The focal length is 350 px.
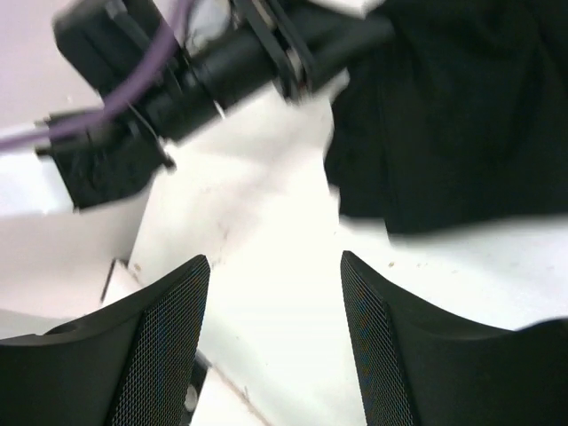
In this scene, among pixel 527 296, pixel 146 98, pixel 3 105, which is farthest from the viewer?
pixel 3 105

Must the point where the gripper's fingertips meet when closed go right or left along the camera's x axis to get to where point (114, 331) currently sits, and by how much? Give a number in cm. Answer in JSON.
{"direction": "left", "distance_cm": 3.1}

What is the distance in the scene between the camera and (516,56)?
0.263 m

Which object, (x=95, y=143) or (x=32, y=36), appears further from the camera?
(x=32, y=36)

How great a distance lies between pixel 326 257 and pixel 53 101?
558 mm

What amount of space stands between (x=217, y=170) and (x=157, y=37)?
12.00 inches

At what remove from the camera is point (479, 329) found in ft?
0.222

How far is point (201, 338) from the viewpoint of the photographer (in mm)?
475

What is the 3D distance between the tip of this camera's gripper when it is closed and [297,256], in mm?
239

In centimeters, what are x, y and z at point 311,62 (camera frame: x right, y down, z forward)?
(1.9, -11.4, 25.7)

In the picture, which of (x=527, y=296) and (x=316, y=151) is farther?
(x=316, y=151)

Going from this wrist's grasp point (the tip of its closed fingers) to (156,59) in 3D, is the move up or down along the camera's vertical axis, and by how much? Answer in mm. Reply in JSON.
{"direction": "up", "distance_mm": 127}

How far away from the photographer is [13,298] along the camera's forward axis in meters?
0.631

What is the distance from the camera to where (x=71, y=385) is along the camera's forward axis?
0.186ft

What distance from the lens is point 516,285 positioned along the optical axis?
9.44 inches

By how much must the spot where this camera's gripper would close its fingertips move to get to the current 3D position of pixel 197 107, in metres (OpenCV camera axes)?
(-0.064, -0.105, 0.125)

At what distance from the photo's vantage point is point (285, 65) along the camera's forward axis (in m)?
0.257

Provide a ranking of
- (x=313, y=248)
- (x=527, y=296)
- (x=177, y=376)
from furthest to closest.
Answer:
(x=313, y=248) → (x=527, y=296) → (x=177, y=376)

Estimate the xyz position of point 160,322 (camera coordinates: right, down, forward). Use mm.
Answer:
(-34, 29, 93)

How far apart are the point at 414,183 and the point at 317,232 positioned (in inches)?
4.56

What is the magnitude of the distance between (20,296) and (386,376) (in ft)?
2.503

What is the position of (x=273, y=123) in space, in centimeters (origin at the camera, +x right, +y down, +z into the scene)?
(-1.6, -12.2, 46.4)

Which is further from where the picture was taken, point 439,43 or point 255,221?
point 255,221

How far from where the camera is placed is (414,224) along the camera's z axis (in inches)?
11.59

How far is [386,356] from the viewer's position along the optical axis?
84 mm

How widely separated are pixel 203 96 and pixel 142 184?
0.284 ft

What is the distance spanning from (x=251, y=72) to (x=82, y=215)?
56.0 cm
